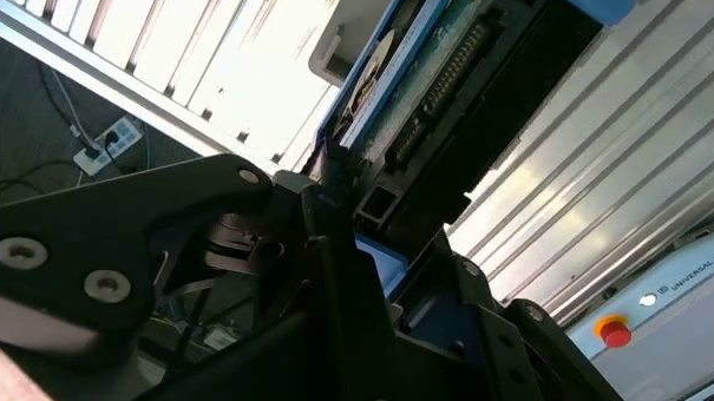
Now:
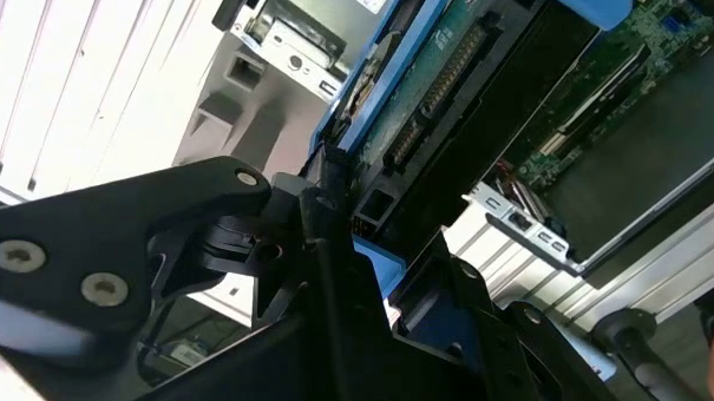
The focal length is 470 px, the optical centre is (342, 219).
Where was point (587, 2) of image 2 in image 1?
moved
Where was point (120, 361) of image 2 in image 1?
on the gripper
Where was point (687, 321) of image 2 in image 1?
out of view
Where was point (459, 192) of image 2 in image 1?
moved
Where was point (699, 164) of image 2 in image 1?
out of view
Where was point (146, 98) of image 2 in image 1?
out of view
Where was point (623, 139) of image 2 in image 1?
out of view
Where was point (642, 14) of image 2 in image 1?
out of view
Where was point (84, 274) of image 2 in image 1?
on the gripper
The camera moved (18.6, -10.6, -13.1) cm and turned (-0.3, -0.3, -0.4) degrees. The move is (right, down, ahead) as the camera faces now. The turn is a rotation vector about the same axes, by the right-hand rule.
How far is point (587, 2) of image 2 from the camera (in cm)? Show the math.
Match in image 1: it moved, so can't triangulate
Depth by eye ≈ 9.7 cm
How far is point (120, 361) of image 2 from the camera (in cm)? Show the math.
Match in image 1: it moves with the camera, so can't triangulate
Depth by eye ≈ 7.0 cm
